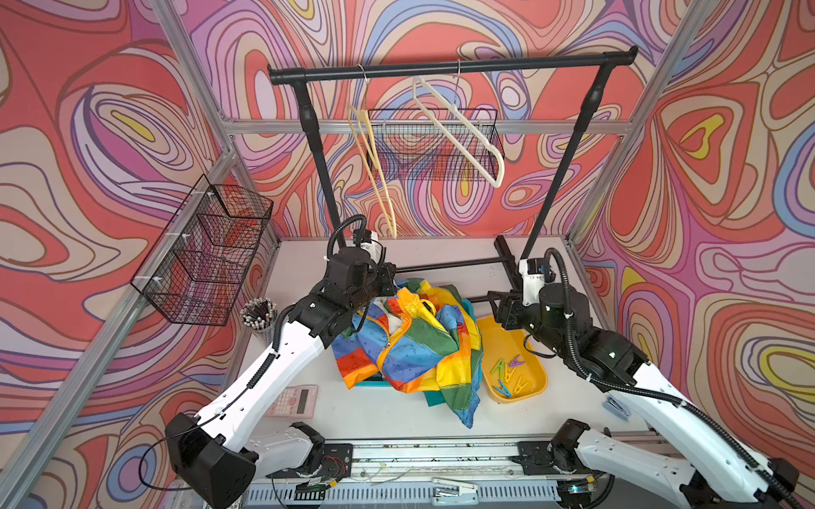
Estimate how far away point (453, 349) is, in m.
0.629
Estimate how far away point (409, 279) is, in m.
0.888
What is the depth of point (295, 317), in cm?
50.0
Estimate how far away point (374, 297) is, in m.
0.616
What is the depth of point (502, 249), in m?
1.164
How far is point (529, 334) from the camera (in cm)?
57.1
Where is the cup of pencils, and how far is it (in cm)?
(251, 312), 82.3 cm
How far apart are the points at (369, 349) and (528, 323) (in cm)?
35.6
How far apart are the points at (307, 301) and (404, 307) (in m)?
0.221
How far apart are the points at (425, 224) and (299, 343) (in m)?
0.837
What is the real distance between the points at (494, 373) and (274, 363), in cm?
63.0
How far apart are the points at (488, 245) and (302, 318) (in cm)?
86.7
